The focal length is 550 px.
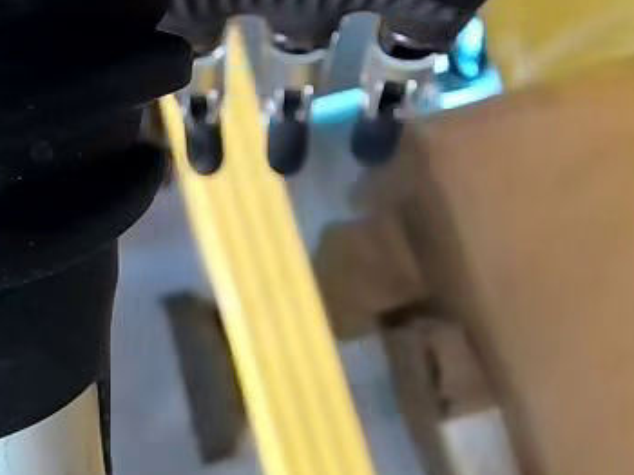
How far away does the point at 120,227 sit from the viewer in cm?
6.1

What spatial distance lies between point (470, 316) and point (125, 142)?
48.4cm

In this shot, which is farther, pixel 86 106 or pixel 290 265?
pixel 290 265

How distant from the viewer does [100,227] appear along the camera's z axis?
0.058 m

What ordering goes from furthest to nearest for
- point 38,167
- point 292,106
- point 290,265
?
point 290,265
point 292,106
point 38,167

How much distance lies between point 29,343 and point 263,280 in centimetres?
32.3

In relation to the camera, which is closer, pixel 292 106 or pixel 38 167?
pixel 38 167

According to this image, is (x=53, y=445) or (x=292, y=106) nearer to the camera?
(x=53, y=445)

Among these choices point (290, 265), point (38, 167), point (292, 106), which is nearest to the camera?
point (38, 167)

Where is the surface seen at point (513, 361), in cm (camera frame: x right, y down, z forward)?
(15.7, 10.2, 49.0)

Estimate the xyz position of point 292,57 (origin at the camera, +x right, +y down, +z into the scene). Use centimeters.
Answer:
(-0.7, -4.7, 14.4)

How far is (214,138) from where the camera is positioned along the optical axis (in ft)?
0.536

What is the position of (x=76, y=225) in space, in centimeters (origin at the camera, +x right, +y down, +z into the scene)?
(-2.5, -0.1, 5.5)

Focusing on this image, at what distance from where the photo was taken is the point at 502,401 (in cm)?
50.4

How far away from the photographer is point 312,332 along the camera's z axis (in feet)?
1.274

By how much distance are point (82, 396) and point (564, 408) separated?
1.599 feet

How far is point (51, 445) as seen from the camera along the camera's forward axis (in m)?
0.066

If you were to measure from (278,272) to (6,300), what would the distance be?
0.333 meters

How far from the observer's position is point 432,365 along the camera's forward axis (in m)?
0.519

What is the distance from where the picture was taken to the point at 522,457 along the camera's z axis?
1.619ft

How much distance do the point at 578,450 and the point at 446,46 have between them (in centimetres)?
43.9

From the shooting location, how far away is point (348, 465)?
0.379 m

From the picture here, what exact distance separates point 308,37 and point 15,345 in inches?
3.56
